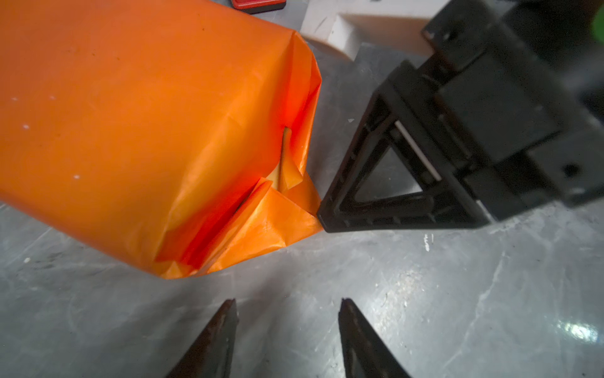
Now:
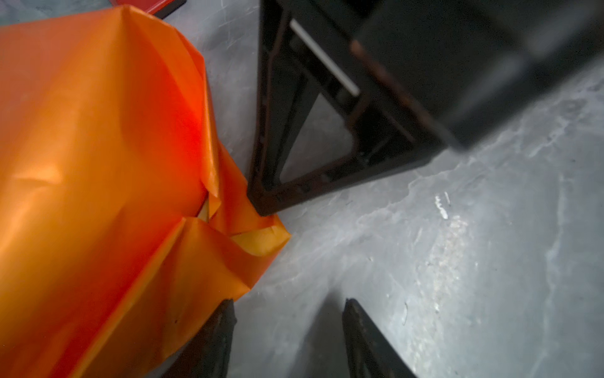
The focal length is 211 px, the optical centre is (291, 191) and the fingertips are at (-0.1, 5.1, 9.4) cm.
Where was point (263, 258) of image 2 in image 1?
[303, 228]
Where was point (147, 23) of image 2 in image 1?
[298, 45]
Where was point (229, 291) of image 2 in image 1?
[271, 243]
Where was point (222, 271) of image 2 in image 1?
[270, 227]
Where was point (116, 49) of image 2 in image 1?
[282, 57]
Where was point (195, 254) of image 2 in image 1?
[263, 206]
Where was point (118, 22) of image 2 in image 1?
[288, 40]
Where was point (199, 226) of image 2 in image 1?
[270, 190]
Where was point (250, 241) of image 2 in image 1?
[301, 216]
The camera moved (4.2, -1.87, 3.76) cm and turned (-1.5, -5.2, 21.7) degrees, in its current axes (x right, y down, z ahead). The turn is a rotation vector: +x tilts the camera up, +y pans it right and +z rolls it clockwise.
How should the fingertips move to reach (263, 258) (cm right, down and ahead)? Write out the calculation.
Match in image 1: (303, 228)
Lens distortion: small
Without the rotation = (303, 228) rotated by (1.5, 5.2, -21.7) degrees = (334, 212)
Parallax in x = 334 - 263 = 71 px
Pixels from centre = 334 - 291 = 43 px
Depth = (focal length * move right - pixels from centre * move ahead) / parallax = (211 * 4.2 - 43 * 3.76) / 71 = (886.2 - 161.68) / 71 = 724.52 / 71 = 10.2 cm
Right of the camera ~ -1.3 cm
Down from the camera ~ 3.0 cm
From the fingertips = (right, down, depth) - fingertips = (-1.3, 3.0, 10.2) - (-0.1, 5.1, 9.4) = (-1.2, -2.1, 0.8) cm
Would closing now pinch that exact spot? no
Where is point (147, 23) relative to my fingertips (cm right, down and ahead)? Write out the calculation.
Match in image 1: (298, 45)
Lens distortion: small
Without the rotation = (298, 45) rotated by (1.5, 5.2, -21.7) degrees = (261, 42)
Parallax in x = 261 - 147 = 114 px
Pixels from centre = 261 - 291 = -30 px
Depth = (focal length * move right - pixels from centre * move ahead) / parallax = (211 * 4.2 - (-30) * 3.76) / 114 = (886.2 - (-112.8)) / 114 = 999 / 114 = 8.8 cm
Right of the camera ~ -6.0 cm
Down from the camera ~ -6.6 cm
From the fingertips = (right, down, depth) - fingertips = (-6.0, -6.6, 8.8) - (-0.1, 5.1, 9.4) = (-5.9, -11.7, -0.6) cm
Would closing now pinch that exact spot? no
